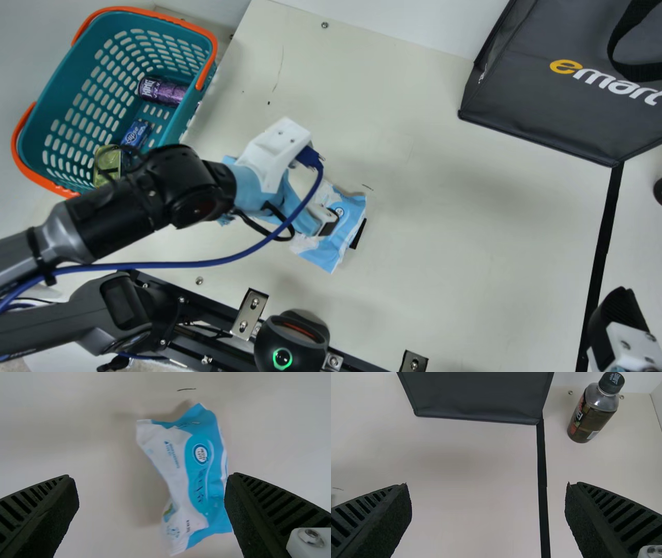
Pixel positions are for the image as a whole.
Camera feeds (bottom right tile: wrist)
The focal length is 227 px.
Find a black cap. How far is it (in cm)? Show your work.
Position in the image: (611, 382)
Endpoints: (602, 376), (620, 388)
Apparent size = sqrt((620 - 602)^2 + (388 - 376)^2) = 22 px
Actual size ≈ 3.8 cm
Distance = focal length * actual size / apparent size = 227 * 3.8 / 22 = 39.2 cm
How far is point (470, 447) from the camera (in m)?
0.503
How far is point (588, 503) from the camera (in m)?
0.093
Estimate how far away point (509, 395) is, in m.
0.471
